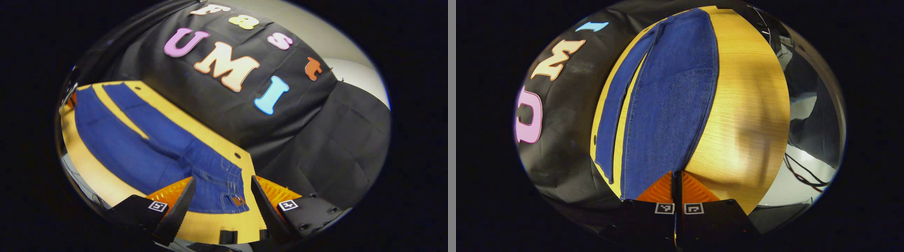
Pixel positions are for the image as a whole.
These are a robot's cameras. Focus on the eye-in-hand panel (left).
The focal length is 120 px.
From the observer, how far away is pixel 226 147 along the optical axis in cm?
76.4

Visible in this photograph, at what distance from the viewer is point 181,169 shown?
1.155ft

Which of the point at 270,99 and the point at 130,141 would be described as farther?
the point at 270,99

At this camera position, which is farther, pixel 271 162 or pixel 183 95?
pixel 271 162

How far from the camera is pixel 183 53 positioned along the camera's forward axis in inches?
22.23

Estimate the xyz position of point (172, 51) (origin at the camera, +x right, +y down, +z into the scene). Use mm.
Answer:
(-372, -618, 542)

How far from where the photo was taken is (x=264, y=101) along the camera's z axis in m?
0.71

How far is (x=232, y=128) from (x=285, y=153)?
22.66 inches

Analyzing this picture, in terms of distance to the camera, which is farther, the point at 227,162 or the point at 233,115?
the point at 233,115

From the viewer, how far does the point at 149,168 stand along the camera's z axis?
0.853ft

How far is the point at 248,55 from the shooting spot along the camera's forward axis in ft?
1.91

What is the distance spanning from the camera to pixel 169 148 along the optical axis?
39.1cm

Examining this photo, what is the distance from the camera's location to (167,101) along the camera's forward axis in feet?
2.39

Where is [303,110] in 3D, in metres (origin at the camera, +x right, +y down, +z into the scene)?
(0.657, -0.171, 0.764)

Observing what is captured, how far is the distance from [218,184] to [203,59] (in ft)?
2.61

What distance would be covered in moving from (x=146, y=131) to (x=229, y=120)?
543 millimetres

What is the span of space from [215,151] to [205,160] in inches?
4.96
